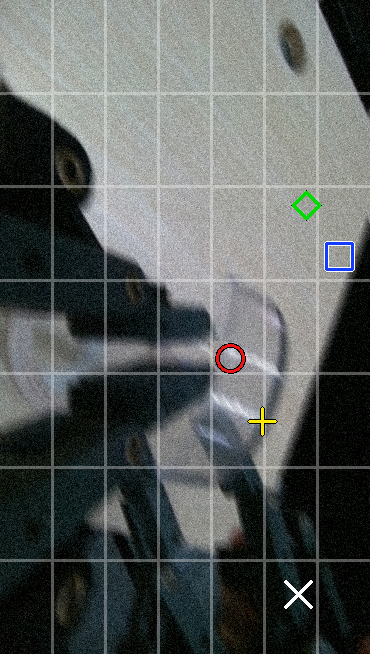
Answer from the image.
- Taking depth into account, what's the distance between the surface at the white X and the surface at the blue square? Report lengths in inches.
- 16 inches.
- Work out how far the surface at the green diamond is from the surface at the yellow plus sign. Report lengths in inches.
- 14 inches.
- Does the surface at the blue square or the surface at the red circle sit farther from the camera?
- The surface at the blue square.
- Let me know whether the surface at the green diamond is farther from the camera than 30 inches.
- Nope.
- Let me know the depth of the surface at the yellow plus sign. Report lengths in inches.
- 4 inches.
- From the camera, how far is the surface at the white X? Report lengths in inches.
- 6 inches.
